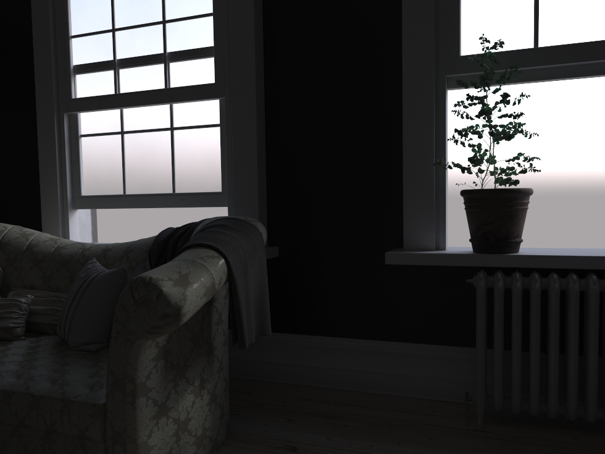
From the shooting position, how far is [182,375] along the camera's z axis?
232 centimetres

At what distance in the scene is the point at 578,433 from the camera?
2775mm

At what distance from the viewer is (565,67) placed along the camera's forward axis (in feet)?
9.65

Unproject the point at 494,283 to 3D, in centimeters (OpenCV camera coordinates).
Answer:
(100, 30, 285)

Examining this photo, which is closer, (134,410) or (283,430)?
(134,410)

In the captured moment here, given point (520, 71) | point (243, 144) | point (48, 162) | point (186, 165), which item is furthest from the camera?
point (48, 162)

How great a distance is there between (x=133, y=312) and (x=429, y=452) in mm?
1556

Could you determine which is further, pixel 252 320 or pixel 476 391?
pixel 476 391

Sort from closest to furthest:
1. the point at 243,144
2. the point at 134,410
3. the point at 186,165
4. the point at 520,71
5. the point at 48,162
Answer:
1. the point at 134,410
2. the point at 520,71
3. the point at 243,144
4. the point at 186,165
5. the point at 48,162

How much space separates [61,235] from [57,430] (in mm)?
2225

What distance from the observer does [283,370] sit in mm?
3631

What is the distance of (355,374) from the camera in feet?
11.4

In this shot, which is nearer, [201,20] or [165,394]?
[165,394]

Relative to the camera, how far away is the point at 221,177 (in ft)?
12.2

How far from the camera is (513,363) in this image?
280 cm

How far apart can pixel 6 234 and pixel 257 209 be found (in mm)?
1717

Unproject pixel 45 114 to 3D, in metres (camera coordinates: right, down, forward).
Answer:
(-1.93, -0.84, 4.12)

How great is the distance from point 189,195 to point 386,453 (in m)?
2.13

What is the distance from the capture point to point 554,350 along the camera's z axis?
2714 mm

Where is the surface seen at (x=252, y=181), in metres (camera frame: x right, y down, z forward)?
(-0.32, -0.29, 3.54)

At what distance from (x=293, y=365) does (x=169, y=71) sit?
7.14 feet

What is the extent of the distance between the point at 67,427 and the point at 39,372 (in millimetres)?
408

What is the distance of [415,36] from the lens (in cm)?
313
